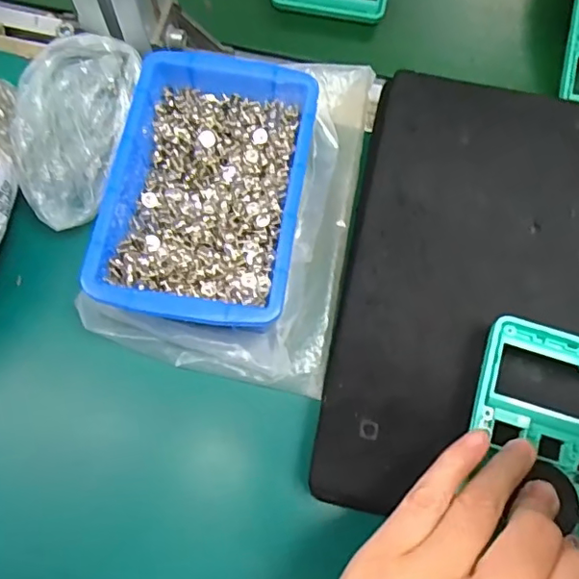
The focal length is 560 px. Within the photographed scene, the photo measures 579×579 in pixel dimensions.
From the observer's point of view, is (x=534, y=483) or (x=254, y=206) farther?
(x=254, y=206)

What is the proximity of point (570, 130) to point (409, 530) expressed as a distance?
247 mm

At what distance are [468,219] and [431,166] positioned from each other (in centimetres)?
3.7

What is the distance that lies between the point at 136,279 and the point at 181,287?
0.023 metres

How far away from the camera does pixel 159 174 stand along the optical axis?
12.45 inches

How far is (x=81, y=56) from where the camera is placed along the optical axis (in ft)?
1.083

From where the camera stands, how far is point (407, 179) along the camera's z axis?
316mm

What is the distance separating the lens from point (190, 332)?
294mm

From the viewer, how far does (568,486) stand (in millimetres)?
257

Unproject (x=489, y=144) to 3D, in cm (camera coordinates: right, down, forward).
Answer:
(11.5, -8.3, 32.4)

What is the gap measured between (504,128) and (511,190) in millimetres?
39

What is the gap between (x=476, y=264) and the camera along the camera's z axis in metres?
0.299

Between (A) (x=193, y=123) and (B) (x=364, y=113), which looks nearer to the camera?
(A) (x=193, y=123)

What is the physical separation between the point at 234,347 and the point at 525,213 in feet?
0.581

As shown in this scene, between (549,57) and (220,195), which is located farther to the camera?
(549,57)

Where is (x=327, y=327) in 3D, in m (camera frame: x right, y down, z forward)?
(0.021, 0.021, 0.306)

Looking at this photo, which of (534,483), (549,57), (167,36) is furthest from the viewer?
(549,57)

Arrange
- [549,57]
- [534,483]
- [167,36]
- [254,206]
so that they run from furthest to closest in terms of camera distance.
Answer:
1. [549,57]
2. [167,36]
3. [254,206]
4. [534,483]

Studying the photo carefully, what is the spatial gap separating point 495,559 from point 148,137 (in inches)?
10.30

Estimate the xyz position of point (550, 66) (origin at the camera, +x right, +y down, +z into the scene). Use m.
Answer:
(0.178, -0.152, 0.382)

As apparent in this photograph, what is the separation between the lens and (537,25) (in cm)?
40.7

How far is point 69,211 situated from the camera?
0.320 meters

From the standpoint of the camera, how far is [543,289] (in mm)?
297
